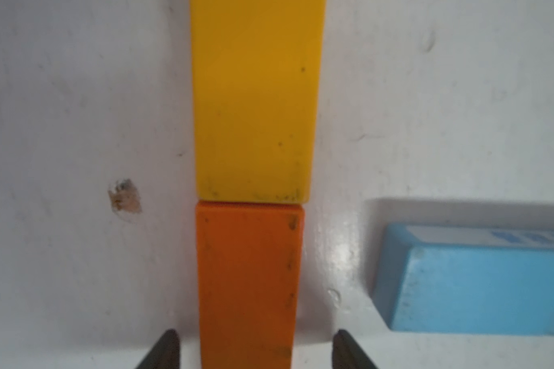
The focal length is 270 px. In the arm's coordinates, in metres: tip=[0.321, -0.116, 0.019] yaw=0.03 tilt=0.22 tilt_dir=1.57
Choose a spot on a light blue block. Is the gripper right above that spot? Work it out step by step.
Light blue block: at (495, 285)
Going straight down, the gripper lands at: (244, 337)
Gap right in the image: about 0.072 m
Gap up in the image: about 0.027 m
Image right, in the arm's axes = (cos(yaw), sin(yaw)) = (cos(0.03), sin(0.03)) = (1.000, 0.030)
Image up, in the arm's axes = (-sin(yaw), cos(yaw)) = (-0.030, 1.000)
Move = gap right * image right + gap up * image up = 0.072 * (1.000, 0.030) + 0.027 * (-0.030, 1.000) = (0.071, 0.029) m
New position = tip + move = (0.321, -0.116) + (0.071, 0.029) = (0.392, -0.087) m
Length of the move = sqrt(0.071^2 + 0.029^2) = 0.077 m
Lined up (within 0.02 m)? 0.077 >= 0.02, so no
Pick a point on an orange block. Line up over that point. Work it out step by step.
Orange block: at (248, 281)
Going straight down, the gripper lands at: (244, 337)
Gap right in the image: about 0.001 m
Gap up in the image: about 0.030 m
Image right, in the arm's axes = (cos(yaw), sin(yaw)) = (cos(0.03), sin(0.03)) = (1.000, 0.030)
Image up, in the arm's axes = (-sin(yaw), cos(yaw)) = (-0.030, 1.000)
Move = gap right * image right + gap up * image up = 0.001 * (1.000, 0.030) + 0.030 * (-0.030, 1.000) = (0.000, 0.030) m
New position = tip + move = (0.321, -0.116) + (0.000, 0.030) = (0.321, -0.086) m
Length of the move = sqrt(0.000^2 + 0.030^2) = 0.030 m
Lined up to begin with (within 0.02 m)? 0.030 >= 0.02, so no
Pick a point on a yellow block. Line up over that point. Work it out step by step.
Yellow block: at (255, 63)
Going straight down, the gripper lands at: (244, 337)
Gap right in the image: about 0.002 m
Gap up in the image: about 0.082 m
Image right, in the arm's axes = (cos(yaw), sin(yaw)) = (cos(0.03), sin(0.03)) = (1.000, 0.030)
Image up, in the arm's axes = (-sin(yaw), cos(yaw)) = (-0.030, 1.000)
Move = gap right * image right + gap up * image up = 0.002 * (1.000, 0.030) + 0.082 * (-0.030, 1.000) = (0.000, 0.082) m
New position = tip + move = (0.321, -0.116) + (0.000, 0.082) = (0.321, -0.034) m
Length of the move = sqrt(0.000^2 + 0.082^2) = 0.082 m
Lined up to begin with (within 0.02 m)? 0.082 >= 0.02, so no
